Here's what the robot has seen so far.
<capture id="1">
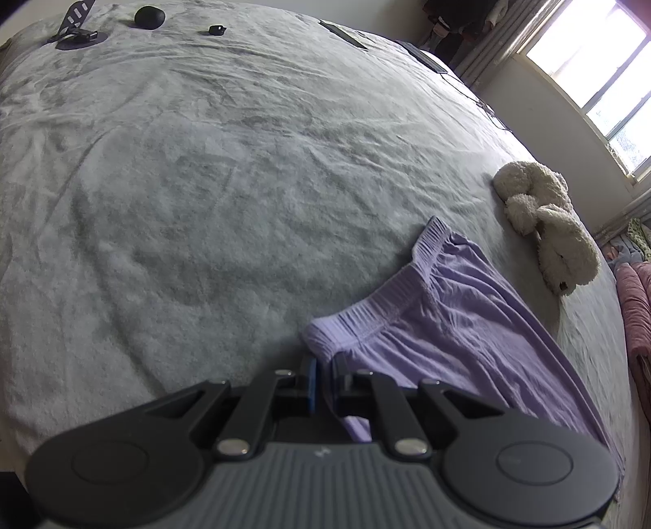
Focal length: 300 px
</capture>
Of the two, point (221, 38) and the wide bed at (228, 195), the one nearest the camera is the wide bed at (228, 195).
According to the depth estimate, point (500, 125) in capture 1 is one hundred one centimetres from the camera.
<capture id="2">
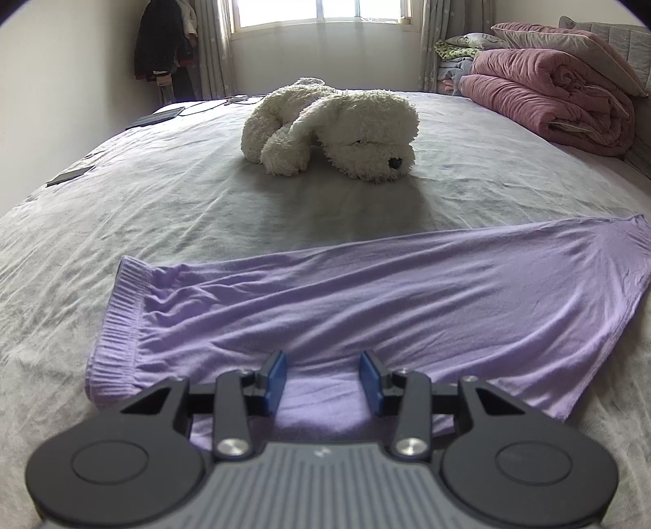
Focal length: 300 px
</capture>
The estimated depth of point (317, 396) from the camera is fourteen centimetres.
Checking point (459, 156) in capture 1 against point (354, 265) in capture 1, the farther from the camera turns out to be point (459, 156) in capture 1.
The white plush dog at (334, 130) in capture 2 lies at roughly thirty-two centimetres from the camera.
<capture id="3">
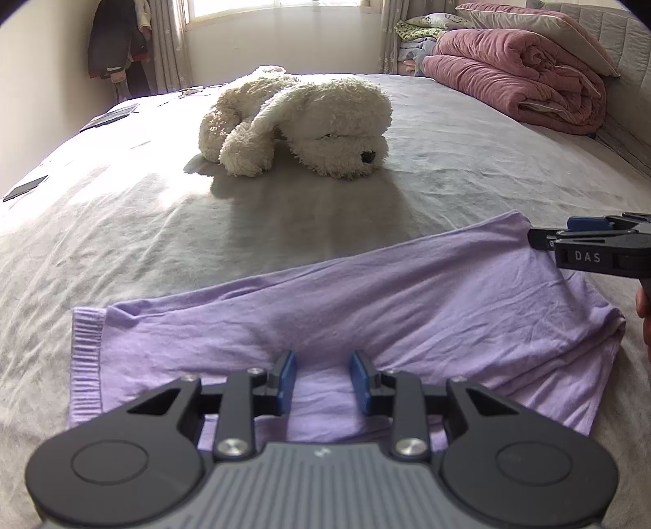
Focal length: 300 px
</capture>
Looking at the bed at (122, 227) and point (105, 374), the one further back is the bed at (122, 227).
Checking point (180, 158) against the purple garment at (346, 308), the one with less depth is the purple garment at (346, 308).
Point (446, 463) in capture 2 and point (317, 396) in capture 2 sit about ten centimetres from each other.
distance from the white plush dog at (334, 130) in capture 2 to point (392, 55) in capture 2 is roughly two hundred thirteen centimetres
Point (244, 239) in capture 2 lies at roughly twenty-six centimetres from the camera.
